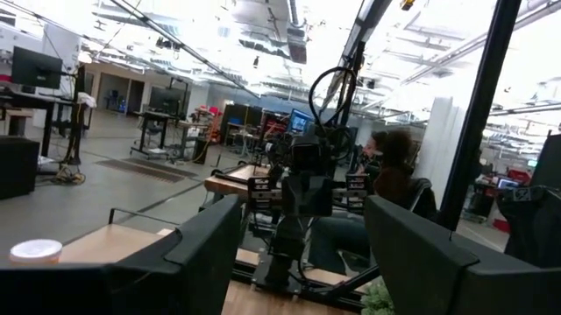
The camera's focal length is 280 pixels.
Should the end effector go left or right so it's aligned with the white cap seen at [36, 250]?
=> left
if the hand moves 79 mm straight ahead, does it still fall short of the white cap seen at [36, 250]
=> yes
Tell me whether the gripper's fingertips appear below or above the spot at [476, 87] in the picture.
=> below
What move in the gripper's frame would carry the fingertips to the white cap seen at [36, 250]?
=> left by 297 mm, down by 156 mm and forward by 174 mm
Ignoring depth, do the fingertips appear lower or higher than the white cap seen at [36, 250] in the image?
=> higher
